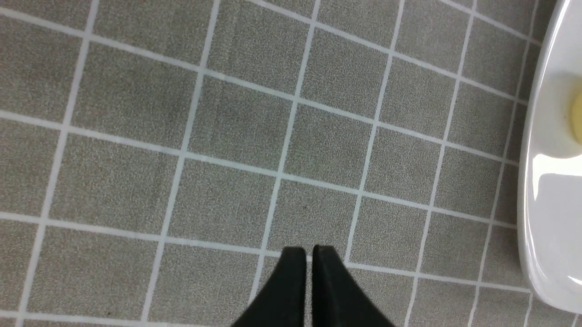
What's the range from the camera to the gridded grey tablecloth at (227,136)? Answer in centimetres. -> Looking through the camera, the gridded grey tablecloth at (227,136) is about 19.8 cm away.
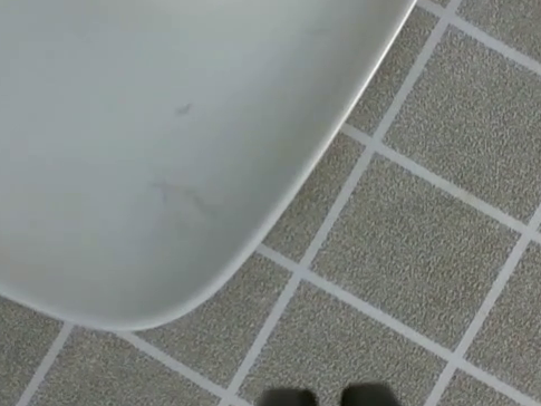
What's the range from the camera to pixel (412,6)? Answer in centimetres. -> Looking through the camera, pixel (412,6) is about 26.3 cm away.
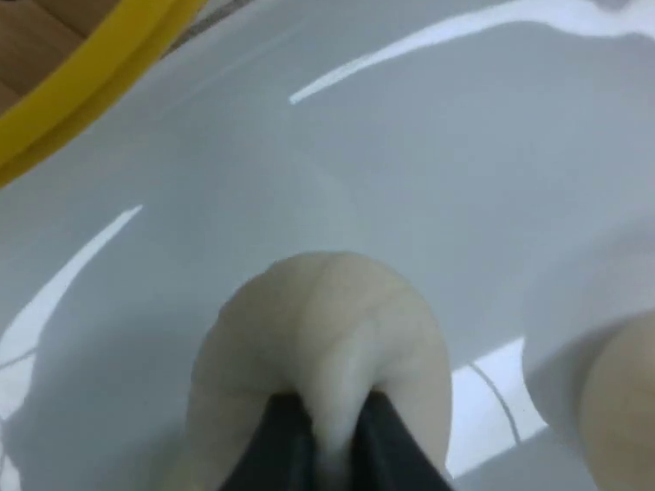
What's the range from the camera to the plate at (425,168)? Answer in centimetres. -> Looking through the camera, the plate at (425,168) is about 16.5 cm away.
